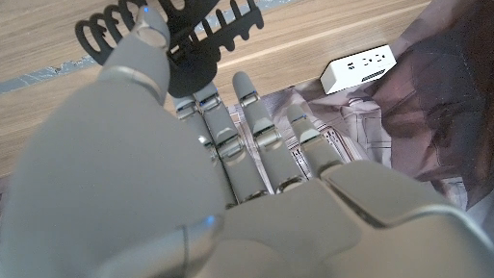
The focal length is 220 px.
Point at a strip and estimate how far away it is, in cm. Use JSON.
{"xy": [359, 68], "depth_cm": 47.2}
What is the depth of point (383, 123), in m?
0.522
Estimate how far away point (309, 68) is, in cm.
48.5
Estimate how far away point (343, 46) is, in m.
0.433
